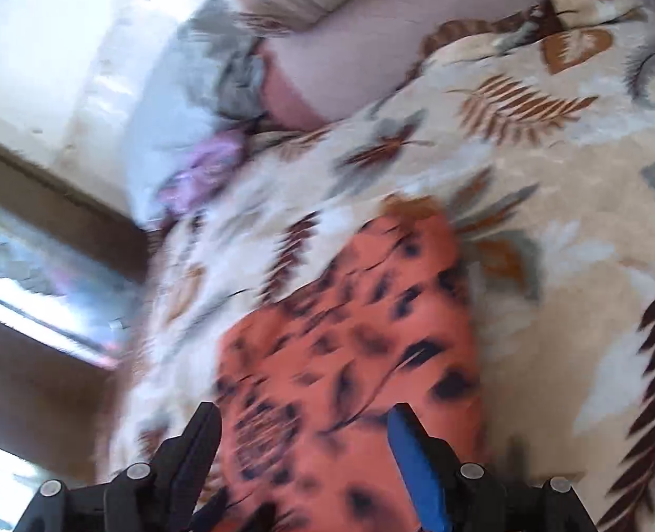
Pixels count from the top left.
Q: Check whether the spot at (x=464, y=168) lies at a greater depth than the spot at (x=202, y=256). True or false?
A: False.
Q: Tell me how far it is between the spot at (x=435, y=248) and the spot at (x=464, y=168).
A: ~12.7 centimetres
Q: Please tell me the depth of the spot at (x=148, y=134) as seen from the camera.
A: Around 69.4 centimetres.
